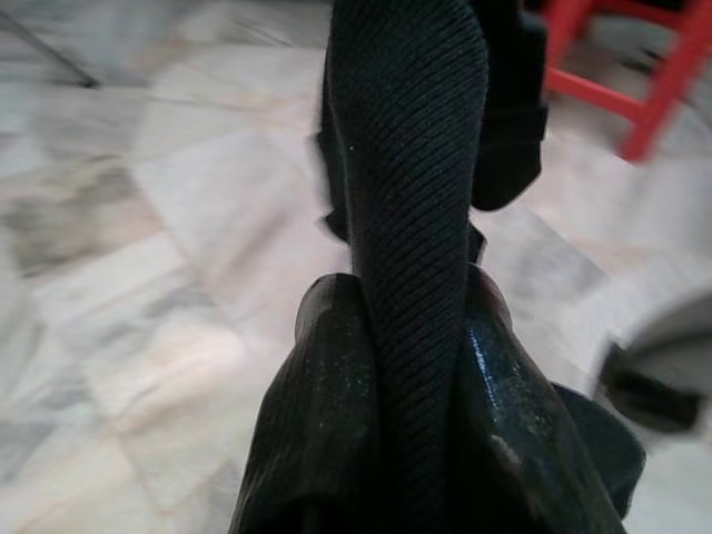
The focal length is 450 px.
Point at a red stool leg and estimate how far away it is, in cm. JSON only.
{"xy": [685, 60], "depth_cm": 82.1}
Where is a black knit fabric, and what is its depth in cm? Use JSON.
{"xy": [406, 63], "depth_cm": 6.1}
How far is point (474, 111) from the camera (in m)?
0.063
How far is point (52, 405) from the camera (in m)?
0.824
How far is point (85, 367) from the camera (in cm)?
85.0
